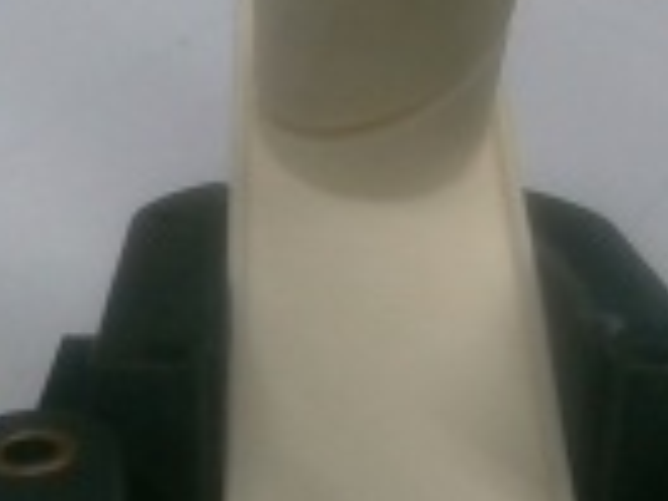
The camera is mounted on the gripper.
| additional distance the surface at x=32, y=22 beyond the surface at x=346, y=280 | 0.188 metres |
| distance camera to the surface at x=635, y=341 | 0.082 metres |
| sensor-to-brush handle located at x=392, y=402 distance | 0.087 metres |
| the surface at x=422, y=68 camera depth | 0.097 metres |
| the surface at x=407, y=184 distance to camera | 0.101 metres |
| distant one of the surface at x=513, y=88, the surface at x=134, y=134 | the surface at x=513, y=88 |
